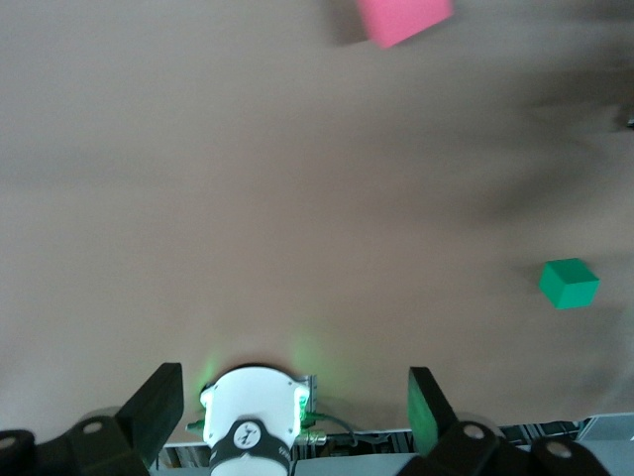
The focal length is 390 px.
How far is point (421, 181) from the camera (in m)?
0.465
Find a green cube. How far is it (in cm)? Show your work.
Location: (569, 283)
Edges: (566, 260), (572, 307)
Size in the image = √((572 − 566)² + (307 − 260)²) = 47 px
Physical size ≈ 6.8 cm
Distance = focal length × physical size / size in the image = 390 × 6.8 / 47 = 56.4 cm
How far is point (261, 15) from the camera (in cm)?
35.1
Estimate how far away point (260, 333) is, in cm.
59.5
